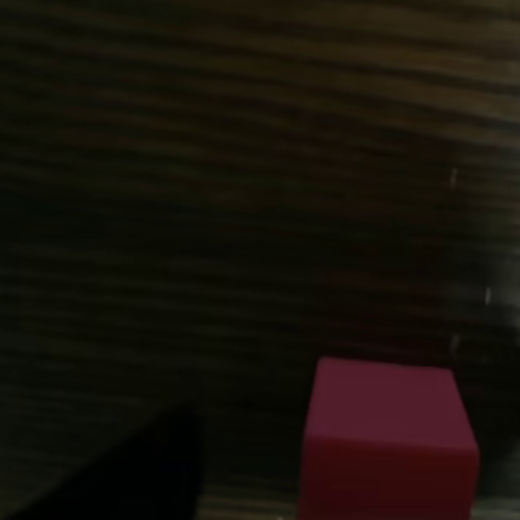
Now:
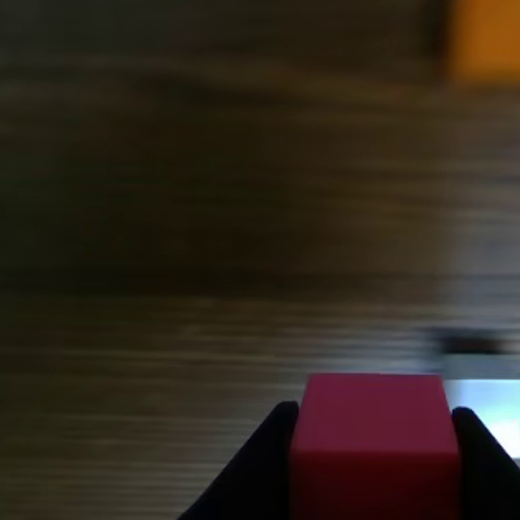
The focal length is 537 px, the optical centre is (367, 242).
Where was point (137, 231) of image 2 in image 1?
[366, 156]
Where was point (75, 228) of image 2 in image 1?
[246, 141]
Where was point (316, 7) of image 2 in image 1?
out of view
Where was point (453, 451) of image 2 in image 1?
on the gripper
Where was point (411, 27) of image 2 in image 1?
out of view
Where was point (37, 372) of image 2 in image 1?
[159, 397]
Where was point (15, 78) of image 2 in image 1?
out of view
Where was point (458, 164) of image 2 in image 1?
out of view
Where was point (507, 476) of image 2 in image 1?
on the gripper
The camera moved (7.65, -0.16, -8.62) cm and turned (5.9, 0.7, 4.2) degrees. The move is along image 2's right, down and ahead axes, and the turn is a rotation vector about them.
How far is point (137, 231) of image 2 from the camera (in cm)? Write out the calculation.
Match in image 1: (366, 156)
Lens distortion: small
Without the rotation = (366, 156) rotated by (-5.9, -0.7, -4.2) degrees = (355, 212)
Parallax in x = 355 - 137 = 218 px
Pixels from centre = 355 - 367 = -12 px
Depth = (focal length × move right - pixels from centre × move ahead) / parallax = (537 × 7.65 - (-12) × (-8.62)) / 218 = (4108.05 - 103.44) / 218 = 4004.61 / 218 = 18.4 cm
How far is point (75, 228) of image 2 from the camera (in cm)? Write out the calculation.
Match in image 1: (246, 141)
Lens distortion: small
Without the rotation = (246, 141) rotated by (-5.9, -0.7, -4.2) degrees = (236, 206)
Parallax in x = 236 - 75 = 161 px
Pixels from centre = 236 - 367 = -131 px
Depth = (focal length × move right - pixels from centre × move ahead) / parallax = (537 × 7.65 - (-131) × (-8.62)) / 161 = (4108.05 - 1129.22) / 161 = 2978.83 / 161 = 18.5 cm
